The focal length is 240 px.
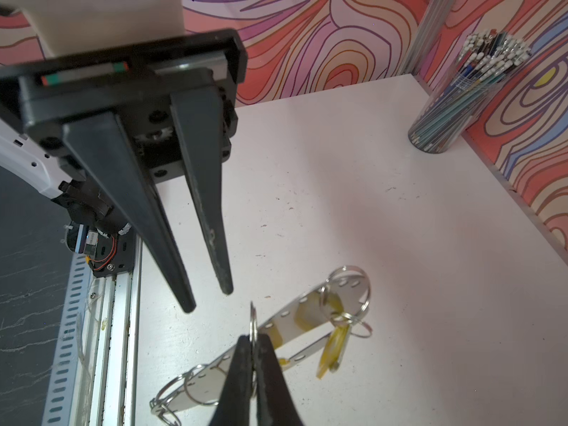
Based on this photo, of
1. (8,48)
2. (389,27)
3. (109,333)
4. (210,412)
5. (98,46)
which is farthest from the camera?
(389,27)

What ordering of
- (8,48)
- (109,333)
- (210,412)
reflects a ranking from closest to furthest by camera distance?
(210,412) → (109,333) → (8,48)

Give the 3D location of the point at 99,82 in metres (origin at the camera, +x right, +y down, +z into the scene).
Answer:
(-0.070, -0.047, 0.081)

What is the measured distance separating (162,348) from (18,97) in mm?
370

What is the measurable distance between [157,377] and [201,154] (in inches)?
14.80

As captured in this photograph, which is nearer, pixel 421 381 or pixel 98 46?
pixel 98 46

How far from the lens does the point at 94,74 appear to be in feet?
0.268

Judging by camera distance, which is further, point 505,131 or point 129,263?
point 505,131

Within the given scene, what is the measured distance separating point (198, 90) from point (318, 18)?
592 mm

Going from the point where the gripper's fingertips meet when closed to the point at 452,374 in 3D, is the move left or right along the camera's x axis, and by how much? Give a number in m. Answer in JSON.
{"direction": "right", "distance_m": 0.246}

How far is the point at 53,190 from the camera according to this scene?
283mm

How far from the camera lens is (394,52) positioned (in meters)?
0.676

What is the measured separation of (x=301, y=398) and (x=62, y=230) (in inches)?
20.20

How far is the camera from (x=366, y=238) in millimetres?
457

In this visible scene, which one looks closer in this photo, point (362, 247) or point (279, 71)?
point (362, 247)

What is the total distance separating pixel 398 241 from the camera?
45.9cm

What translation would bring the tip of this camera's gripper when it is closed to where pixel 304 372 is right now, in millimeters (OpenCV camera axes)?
(42, 165, 258)

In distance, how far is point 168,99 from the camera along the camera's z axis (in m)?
0.090

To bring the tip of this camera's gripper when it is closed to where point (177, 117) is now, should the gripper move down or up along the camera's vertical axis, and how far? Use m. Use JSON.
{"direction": "up", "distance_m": 0.085}

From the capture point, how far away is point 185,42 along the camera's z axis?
98 mm

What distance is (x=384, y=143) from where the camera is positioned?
57.0 cm

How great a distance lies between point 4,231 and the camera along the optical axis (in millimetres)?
403

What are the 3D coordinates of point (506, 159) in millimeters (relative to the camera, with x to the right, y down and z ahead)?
(441, -102, 554)

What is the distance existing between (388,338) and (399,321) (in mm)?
32

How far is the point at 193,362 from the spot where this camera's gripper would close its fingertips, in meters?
0.319

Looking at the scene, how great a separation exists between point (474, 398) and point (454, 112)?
0.424 meters

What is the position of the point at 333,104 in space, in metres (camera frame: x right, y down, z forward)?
(0.119, -0.257, 0.625)
